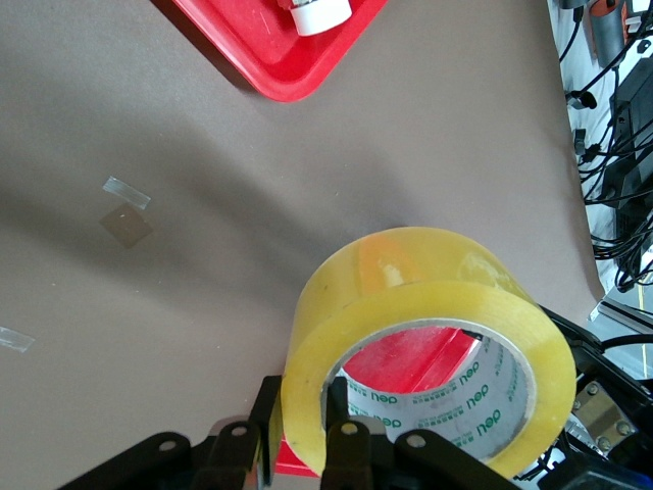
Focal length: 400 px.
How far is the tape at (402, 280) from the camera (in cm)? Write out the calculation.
Real span ≈ 9.0 cm
Edge pixels: (289, 348), (570, 354)
Apparent span = √((570 − 289)² + (354 − 348)²) = 281 px
Distance from the camera = focal length × real span / apparent span = 400 × 9.0 / 281 = 12.8 cm
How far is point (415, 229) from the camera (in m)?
0.144
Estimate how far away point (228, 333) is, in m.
0.384
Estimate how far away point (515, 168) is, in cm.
53.3
